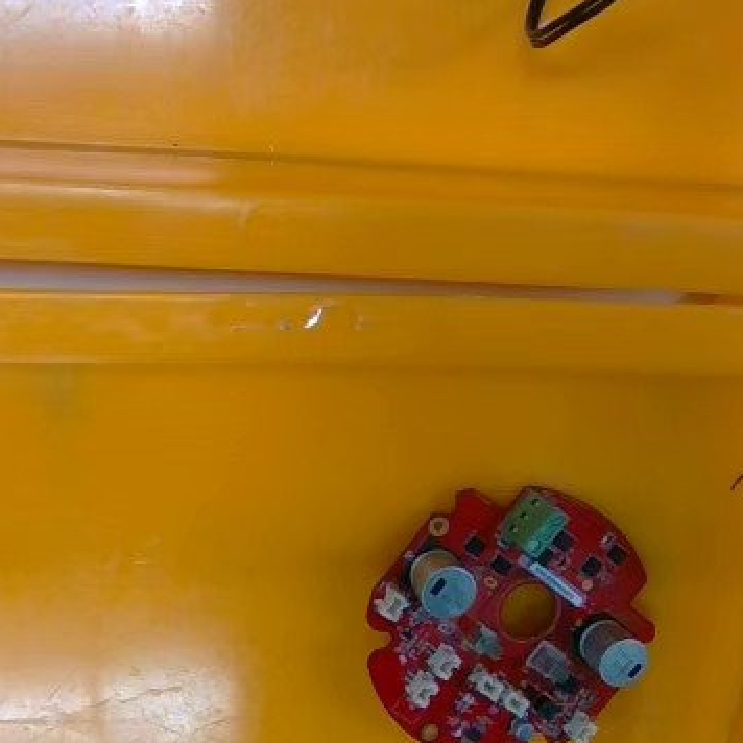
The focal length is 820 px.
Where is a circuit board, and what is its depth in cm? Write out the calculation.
Position in the image: (456, 658)
Edges: (380, 631), (643, 616)
Span in the image = √((643 - 380)² + (631 - 616)²) = 263 px
True span ≈ 8.6 cm
Distance = focal length · true span / span in the image = 820 · 8.6 / 263 = 26.8 cm
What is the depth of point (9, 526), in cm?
24.4
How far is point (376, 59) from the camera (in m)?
0.202
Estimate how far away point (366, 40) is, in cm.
20.1
